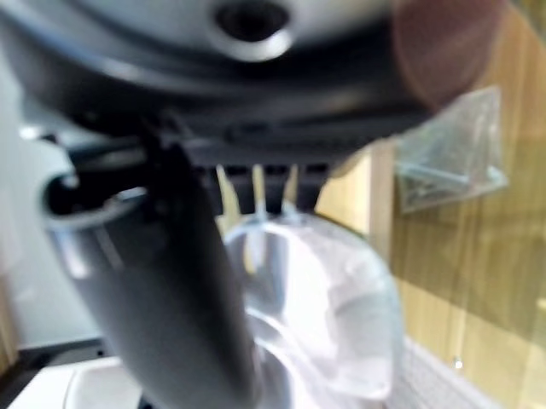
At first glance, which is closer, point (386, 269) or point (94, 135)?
point (94, 135)

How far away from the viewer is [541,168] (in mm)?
201

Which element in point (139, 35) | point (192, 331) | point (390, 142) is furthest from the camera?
point (390, 142)

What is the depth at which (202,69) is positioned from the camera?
4.5 centimetres

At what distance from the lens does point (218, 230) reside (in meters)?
0.07

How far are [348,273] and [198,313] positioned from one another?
0.08m

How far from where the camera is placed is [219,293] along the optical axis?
0.233 ft

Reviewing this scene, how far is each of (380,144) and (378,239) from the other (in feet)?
0.14

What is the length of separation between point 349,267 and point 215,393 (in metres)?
0.08

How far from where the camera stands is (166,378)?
0.230 feet

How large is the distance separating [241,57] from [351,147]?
3.6 cm

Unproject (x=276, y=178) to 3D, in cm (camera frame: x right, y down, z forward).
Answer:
(0.2, -1.5, 11.9)

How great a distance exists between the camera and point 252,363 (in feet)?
0.31

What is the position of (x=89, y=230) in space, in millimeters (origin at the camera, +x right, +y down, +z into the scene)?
(-34, 4, 49)

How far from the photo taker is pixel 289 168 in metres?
0.12

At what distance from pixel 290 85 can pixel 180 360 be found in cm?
7.1

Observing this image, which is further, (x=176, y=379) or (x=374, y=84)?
(x=176, y=379)

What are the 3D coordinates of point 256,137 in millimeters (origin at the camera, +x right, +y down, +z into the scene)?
(-4, -17, 60)

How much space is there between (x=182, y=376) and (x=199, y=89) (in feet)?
0.24

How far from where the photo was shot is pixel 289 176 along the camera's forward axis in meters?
0.13

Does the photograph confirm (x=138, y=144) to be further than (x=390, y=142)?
No

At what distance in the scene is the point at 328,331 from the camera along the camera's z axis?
134mm

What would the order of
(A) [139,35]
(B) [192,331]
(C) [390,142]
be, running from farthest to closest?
(C) [390,142] > (B) [192,331] > (A) [139,35]
